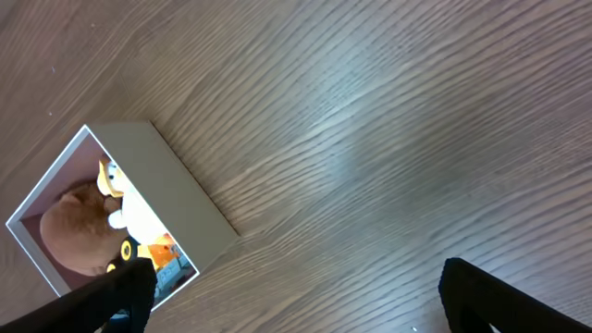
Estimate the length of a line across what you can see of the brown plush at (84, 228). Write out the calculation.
Actual size ≈ 9.6 cm
Endpoints: (54, 204), (117, 254)
Size in the image = √((117 - 54)² + (254 - 204)²) = 80 px
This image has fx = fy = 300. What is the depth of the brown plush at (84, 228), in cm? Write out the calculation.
Depth = focal length · actual size / size in the image = 300 · 9.6 / 80 = 36.0 cm
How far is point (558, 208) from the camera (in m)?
0.278
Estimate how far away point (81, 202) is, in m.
0.374
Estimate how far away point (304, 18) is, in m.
0.313
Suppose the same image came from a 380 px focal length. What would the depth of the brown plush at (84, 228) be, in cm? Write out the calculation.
Depth = focal length · actual size / size in the image = 380 · 9.6 / 80 = 45.6 cm
